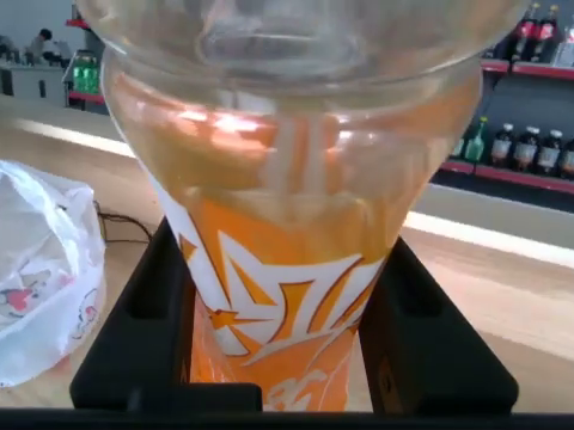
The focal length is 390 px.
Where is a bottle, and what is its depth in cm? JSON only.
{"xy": [502, 143], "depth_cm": 160.4}
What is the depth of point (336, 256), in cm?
7.4
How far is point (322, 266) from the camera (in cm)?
7.5
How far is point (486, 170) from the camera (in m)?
1.614
